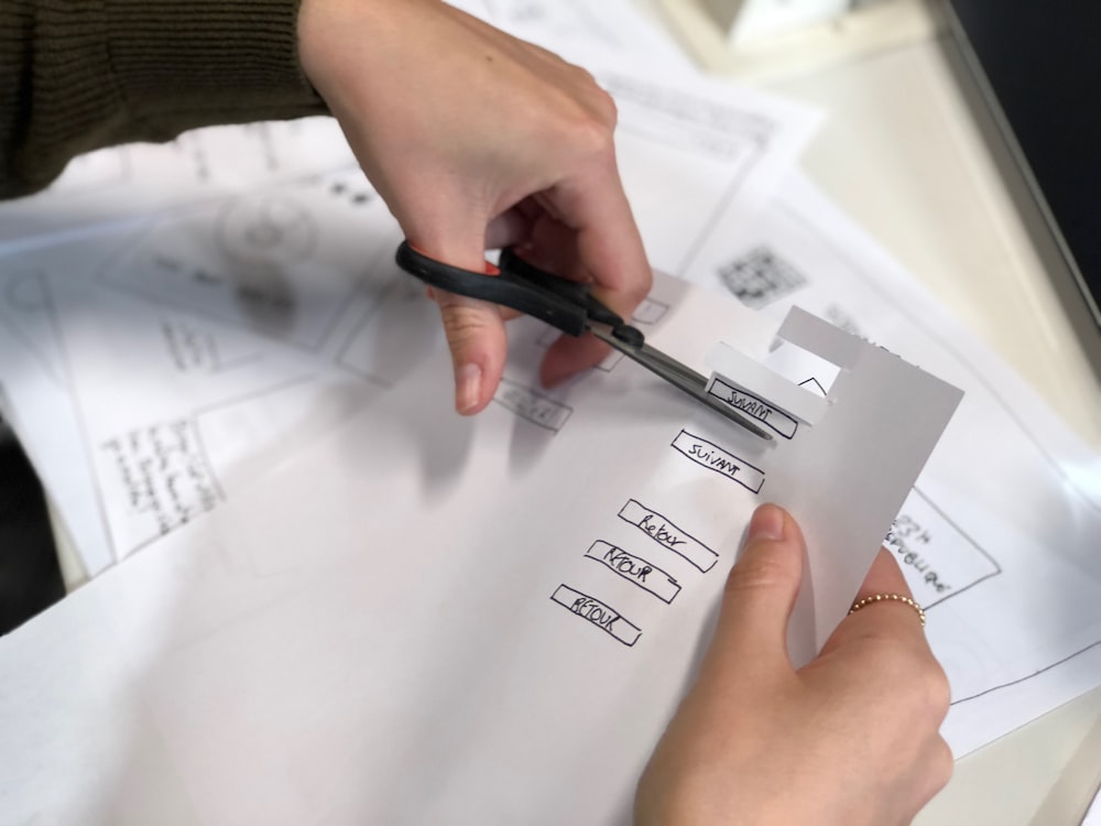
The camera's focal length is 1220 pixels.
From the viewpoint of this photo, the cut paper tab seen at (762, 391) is 40 centimetres away.
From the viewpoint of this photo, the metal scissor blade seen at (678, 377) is 43 centimetres away.
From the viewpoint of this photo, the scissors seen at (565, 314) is 44 centimetres away.
